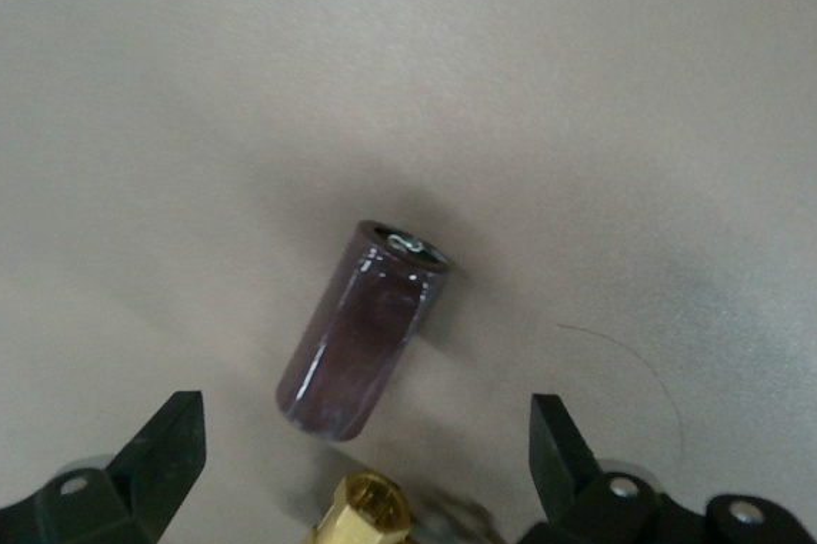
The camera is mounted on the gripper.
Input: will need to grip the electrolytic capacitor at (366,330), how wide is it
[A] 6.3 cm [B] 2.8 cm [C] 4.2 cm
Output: B
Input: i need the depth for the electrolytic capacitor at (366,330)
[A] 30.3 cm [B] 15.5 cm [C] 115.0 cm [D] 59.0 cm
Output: B
